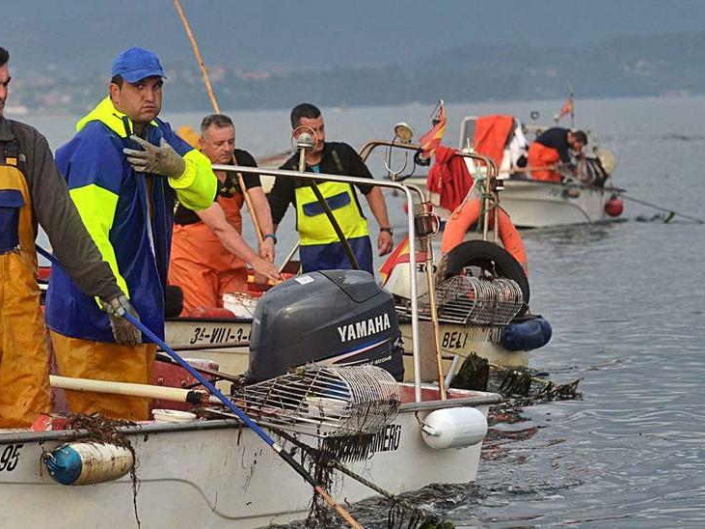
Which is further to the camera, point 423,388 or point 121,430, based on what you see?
point 423,388

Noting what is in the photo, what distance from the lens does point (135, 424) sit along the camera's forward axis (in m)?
15.9

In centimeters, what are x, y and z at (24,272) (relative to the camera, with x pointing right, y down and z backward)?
(-132, 3, -1520)

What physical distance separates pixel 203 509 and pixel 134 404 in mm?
684

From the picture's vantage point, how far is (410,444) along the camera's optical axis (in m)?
18.6

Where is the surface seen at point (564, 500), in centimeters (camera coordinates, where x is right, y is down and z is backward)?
(117, 131, -2099)

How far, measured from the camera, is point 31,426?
15642mm

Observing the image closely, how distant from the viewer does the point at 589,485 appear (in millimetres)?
21779

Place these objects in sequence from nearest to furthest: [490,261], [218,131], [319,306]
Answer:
[319,306] → [218,131] → [490,261]

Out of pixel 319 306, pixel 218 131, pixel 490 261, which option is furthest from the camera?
pixel 490 261

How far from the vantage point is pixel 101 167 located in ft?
53.4

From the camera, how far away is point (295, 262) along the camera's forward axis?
29327 mm

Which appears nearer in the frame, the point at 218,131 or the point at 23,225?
the point at 23,225

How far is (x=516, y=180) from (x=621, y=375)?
33018 mm

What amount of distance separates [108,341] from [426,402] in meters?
2.38

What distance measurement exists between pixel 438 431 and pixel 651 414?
26.7ft

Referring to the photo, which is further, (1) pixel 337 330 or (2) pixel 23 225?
(1) pixel 337 330

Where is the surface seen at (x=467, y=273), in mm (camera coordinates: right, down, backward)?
(847, 68, -27955)

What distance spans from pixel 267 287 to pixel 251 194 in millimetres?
652

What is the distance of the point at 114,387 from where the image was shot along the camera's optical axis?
16.2 meters

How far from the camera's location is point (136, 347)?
55.4 ft

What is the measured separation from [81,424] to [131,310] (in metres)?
0.71

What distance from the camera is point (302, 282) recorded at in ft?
60.1
